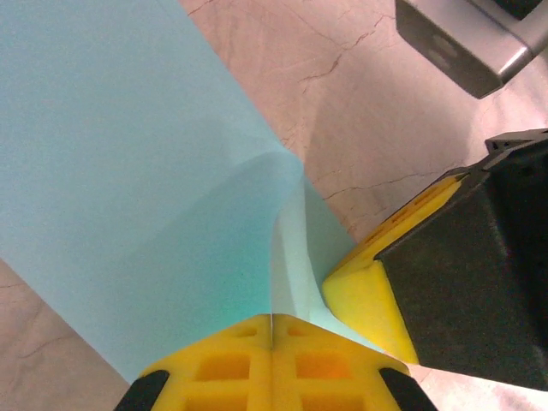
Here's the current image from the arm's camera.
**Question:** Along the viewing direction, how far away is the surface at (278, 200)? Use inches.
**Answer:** 5.2 inches

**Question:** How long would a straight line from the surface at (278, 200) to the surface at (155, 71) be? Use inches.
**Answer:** 2.5 inches

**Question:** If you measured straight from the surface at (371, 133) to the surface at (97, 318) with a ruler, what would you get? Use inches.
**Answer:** 5.2 inches

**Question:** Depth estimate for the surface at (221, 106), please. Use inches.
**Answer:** 4.9 inches

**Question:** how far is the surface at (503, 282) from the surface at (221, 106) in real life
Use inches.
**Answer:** 4.1 inches

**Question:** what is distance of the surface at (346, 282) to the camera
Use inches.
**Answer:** 4.5 inches

